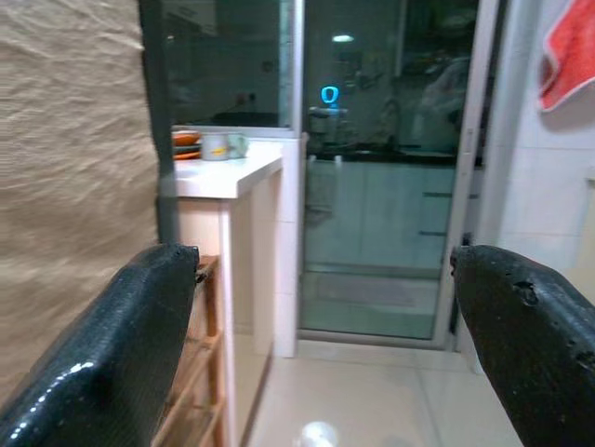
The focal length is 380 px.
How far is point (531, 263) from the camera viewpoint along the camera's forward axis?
3.02 inches

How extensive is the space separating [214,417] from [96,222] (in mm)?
597

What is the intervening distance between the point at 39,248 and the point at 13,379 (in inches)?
4.35

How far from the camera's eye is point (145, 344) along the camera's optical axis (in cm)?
6.7

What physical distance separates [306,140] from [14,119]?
954 mm

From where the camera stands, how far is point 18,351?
0.316 meters

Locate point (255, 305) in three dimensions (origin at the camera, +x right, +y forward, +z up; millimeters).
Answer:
(-112, 974, -227)

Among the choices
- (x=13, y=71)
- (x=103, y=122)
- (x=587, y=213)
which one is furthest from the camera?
(x=587, y=213)

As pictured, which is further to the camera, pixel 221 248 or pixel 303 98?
pixel 303 98

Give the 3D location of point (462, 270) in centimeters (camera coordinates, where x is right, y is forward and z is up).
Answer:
(4.2, 9.5, -1.3)

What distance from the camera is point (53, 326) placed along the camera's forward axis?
1.146ft

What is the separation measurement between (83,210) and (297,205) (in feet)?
2.645

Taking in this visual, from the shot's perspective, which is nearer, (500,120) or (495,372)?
(495,372)

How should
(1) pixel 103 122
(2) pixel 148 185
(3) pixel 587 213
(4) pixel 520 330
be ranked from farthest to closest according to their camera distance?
(3) pixel 587 213 → (2) pixel 148 185 → (1) pixel 103 122 → (4) pixel 520 330

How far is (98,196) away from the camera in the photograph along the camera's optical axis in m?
0.399

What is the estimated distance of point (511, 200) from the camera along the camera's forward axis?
3.531 ft

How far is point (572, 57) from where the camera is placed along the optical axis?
909 millimetres

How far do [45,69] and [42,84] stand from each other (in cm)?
1.4

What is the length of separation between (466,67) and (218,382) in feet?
3.666

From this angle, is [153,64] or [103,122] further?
[153,64]

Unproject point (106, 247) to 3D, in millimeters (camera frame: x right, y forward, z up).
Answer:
(-215, 417, -32)

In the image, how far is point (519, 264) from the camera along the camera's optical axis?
0.252 feet

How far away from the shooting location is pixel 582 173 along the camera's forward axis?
3.329ft
